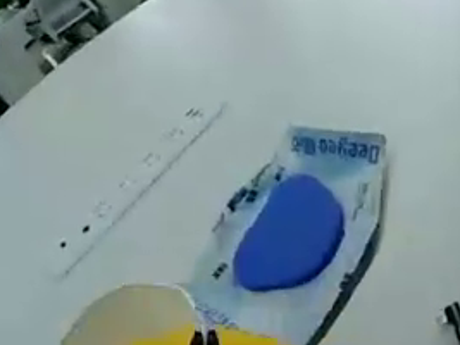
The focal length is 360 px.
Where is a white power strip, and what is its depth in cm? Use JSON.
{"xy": [74, 245], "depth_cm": 37.7}
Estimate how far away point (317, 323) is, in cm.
21.9
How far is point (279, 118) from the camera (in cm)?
39.7
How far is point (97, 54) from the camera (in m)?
0.80
